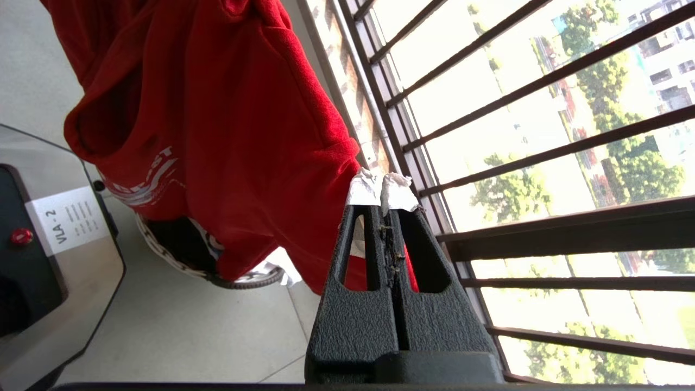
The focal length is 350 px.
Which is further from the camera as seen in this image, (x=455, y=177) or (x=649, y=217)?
(x=455, y=177)

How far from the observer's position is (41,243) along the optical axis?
2.025ft

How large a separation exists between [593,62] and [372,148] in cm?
49.9

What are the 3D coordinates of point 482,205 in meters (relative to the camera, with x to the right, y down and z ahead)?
(0.345, 0.024, 0.908)

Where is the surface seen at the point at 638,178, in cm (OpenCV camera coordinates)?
(52.5, -3.2, 62.9)

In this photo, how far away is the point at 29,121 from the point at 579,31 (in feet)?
3.899

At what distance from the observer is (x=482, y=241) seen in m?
0.851

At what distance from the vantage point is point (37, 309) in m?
0.599

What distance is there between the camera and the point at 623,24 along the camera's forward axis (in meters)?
0.554

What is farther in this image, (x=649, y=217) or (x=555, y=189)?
(x=555, y=189)

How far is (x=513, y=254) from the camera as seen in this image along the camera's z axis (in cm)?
81.1

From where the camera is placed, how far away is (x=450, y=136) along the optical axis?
0.865 metres

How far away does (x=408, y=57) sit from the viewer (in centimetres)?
89.7

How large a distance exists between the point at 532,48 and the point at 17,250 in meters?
1.009

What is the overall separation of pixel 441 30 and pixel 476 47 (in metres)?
0.111

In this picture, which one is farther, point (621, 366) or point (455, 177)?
point (455, 177)

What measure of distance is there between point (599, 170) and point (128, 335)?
3.357ft

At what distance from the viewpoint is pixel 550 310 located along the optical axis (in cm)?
79.1

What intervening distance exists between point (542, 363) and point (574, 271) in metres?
0.278

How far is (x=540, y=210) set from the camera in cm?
78.7

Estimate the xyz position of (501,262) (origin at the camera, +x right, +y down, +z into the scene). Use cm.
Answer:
(37.7, 16.4, 86.4)
